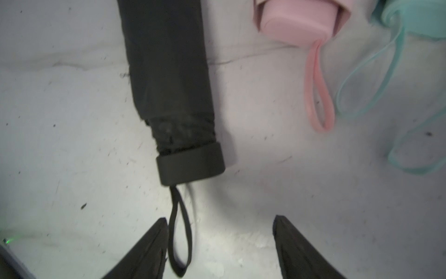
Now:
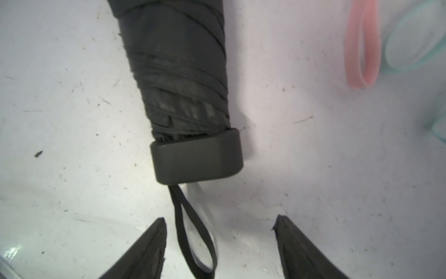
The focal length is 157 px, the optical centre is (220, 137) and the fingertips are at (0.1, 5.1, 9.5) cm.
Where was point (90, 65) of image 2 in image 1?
[121, 134]
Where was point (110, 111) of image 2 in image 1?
[136, 167]
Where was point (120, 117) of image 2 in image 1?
[144, 171]
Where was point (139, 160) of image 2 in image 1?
[160, 204]
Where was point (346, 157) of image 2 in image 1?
[324, 187]
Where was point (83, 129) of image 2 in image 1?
[116, 183]
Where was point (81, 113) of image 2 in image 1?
[115, 171]
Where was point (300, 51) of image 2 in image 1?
[274, 108]
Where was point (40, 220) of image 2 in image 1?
[84, 261]
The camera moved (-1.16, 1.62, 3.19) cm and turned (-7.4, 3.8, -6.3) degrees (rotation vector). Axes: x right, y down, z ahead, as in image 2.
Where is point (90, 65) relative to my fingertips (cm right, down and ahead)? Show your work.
Same point in image 1: (121, 134)
Lens distortion: small, but non-square pixels can throw off triangulation
Depth ≈ 11.5 cm
Right of the camera ≈ -9.6 cm
Down from the camera ≈ -4.9 cm
From the fingertips = (right, down, depth) - fingertips = (-9.6, -4.9, 11.5) - (0.1, 5.1, 9.5) = (-9.7, -10.0, 2.0) cm
Between the fingers? no
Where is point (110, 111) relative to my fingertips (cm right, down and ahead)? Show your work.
Same point in image 1: (136, 167)
Lens distortion: small, but non-square pixels can throw off triangulation
Depth ≈ 11.5 cm
Right of the camera = (x - centre x) × depth / focal length = (110 - 220) × 11.5 / 157 = -8.1 cm
Down from the camera = (y - centre y) × depth / focal length = (111 - 137) × 11.5 / 157 = -1.9 cm
From the fingertips = (right, down, depth) - fingertips = (-8.1, -1.9, 11.5) - (0.1, 5.1, 9.5) = (-8.2, -7.0, 2.0) cm
Between the fingers? no
